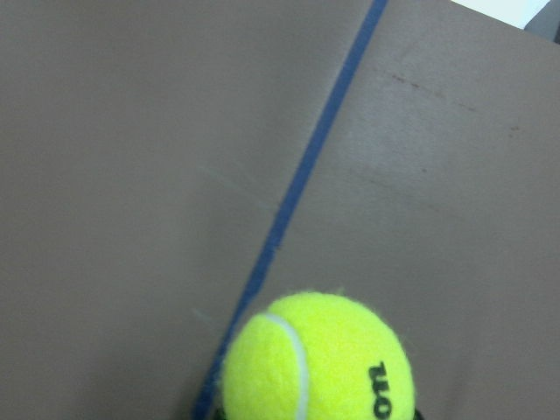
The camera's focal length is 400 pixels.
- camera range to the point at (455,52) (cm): 30.1
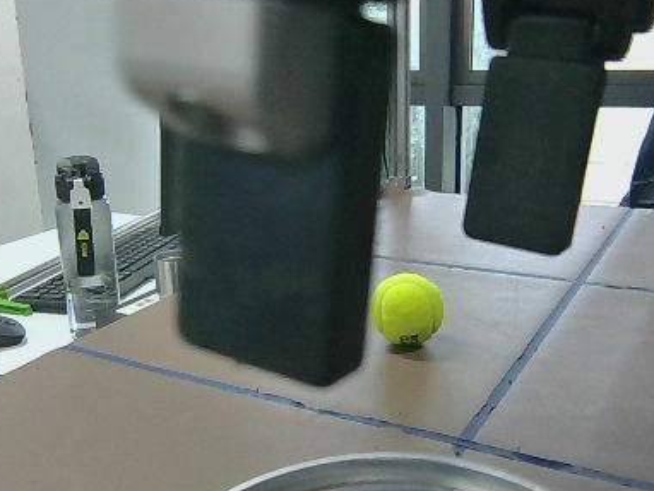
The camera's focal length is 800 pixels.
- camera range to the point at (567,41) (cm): 20.4
